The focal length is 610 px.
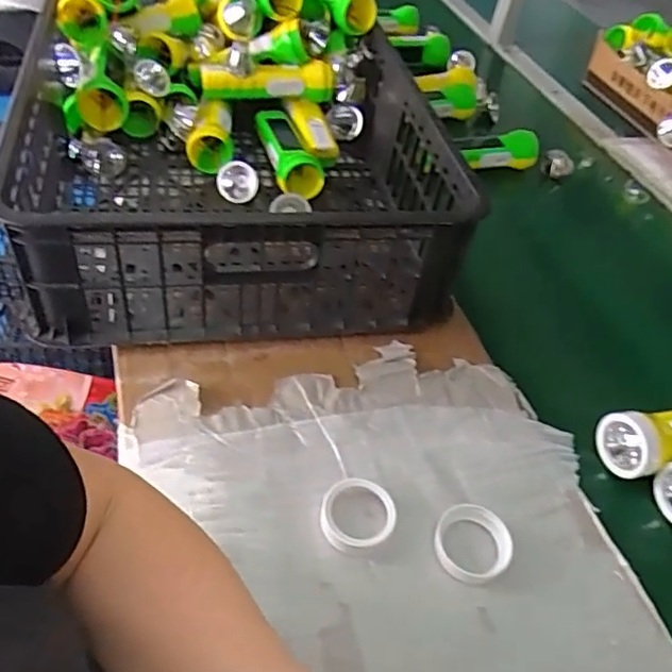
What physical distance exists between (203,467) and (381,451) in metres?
0.137

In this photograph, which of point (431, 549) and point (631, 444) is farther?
point (631, 444)

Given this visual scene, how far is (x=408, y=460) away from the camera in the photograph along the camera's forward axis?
1.570 ft

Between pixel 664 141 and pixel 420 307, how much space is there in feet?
1.542

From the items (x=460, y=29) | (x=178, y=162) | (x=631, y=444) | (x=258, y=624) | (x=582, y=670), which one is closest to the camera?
(x=258, y=624)

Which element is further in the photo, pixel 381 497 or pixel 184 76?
pixel 184 76

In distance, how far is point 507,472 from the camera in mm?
480

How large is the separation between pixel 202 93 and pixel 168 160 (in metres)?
0.086

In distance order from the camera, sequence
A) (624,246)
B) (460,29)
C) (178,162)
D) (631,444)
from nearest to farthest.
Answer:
(631,444) < (178,162) < (624,246) < (460,29)

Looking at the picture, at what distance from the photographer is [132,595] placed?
291 mm

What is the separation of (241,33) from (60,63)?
0.184m

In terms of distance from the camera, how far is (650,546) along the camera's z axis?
19.79 inches

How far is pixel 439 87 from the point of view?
82.8 centimetres

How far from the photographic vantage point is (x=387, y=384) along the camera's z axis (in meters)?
0.529

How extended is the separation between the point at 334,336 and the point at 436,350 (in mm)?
94

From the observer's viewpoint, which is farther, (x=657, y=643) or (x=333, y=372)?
(x=333, y=372)

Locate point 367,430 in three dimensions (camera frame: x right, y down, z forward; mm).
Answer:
(25, 76, 496)

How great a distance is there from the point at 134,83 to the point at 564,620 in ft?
2.115

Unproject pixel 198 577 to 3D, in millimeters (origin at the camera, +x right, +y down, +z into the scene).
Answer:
(-69, 122, 308)

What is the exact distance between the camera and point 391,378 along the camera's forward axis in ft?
1.754

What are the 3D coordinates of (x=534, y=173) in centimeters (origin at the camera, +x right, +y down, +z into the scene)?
(25.7, -21.0, 79.3)

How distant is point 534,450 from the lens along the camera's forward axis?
1.625 ft

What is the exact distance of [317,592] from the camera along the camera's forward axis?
1.328 ft
